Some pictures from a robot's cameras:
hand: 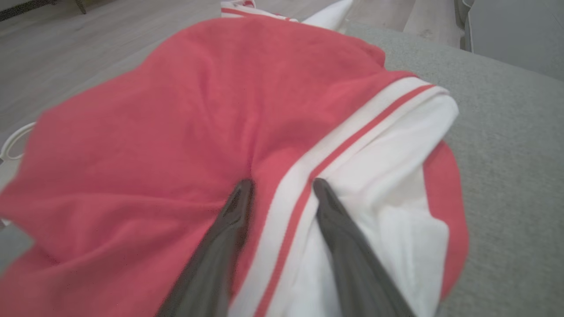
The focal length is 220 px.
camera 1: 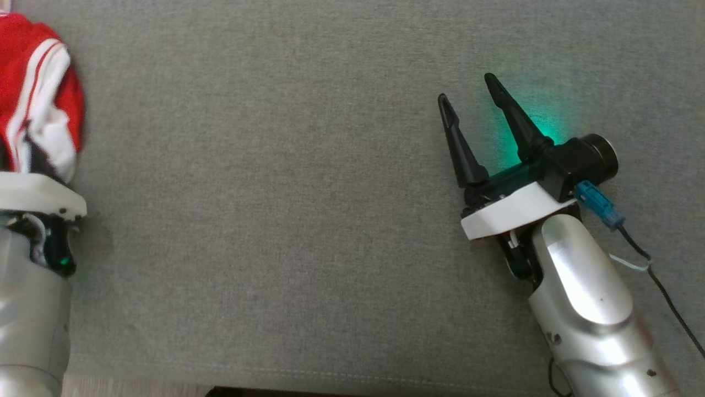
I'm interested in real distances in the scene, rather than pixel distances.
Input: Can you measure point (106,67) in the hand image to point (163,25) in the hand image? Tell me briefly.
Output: Around 35.8 cm, point to point.
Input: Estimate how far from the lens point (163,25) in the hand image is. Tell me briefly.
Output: Roughly 95.9 cm.
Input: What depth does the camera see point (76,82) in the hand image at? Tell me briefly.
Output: 71.7 cm from the camera.
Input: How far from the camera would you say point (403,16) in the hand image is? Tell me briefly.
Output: About 114.8 cm.
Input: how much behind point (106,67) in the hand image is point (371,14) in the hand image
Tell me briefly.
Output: Something like 36.1 cm.
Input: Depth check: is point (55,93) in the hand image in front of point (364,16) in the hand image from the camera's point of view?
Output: Yes
